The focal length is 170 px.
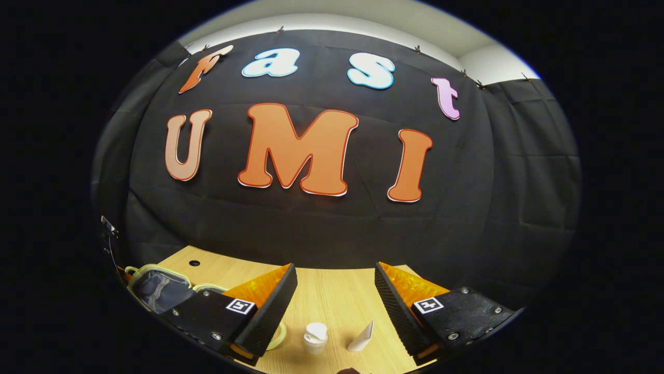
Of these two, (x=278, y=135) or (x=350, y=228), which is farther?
(x=350, y=228)

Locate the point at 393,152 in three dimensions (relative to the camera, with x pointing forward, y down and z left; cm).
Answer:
(54.0, -15.1, -21.3)

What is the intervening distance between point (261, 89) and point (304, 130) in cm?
25.0

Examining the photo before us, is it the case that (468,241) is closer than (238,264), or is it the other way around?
(238,264)

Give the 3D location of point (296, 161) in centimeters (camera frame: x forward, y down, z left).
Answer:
(49.7, -10.2, 10.7)

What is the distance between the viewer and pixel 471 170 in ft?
2.02

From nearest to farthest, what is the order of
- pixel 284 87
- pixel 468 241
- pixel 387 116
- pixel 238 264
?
1. pixel 284 87
2. pixel 387 116
3. pixel 238 264
4. pixel 468 241

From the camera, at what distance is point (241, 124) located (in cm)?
45.3

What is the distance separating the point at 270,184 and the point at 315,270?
1.446ft

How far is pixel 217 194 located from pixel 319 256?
46.5 centimetres

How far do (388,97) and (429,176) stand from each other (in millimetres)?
379

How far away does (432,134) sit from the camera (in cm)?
55.0

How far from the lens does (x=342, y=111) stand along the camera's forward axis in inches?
19.15

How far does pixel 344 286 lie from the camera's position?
0.54m

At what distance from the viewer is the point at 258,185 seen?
1.633ft

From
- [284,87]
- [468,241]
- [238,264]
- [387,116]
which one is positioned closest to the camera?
[284,87]

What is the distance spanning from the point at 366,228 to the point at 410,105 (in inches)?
21.98

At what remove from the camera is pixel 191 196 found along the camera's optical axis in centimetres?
47.7

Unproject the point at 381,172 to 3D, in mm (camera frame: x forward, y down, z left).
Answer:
(546, -73, -166)

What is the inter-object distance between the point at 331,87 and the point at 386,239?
0.67 m

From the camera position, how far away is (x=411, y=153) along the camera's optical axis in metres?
0.55

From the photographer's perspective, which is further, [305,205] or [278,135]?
[305,205]

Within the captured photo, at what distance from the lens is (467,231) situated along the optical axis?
68.0 centimetres
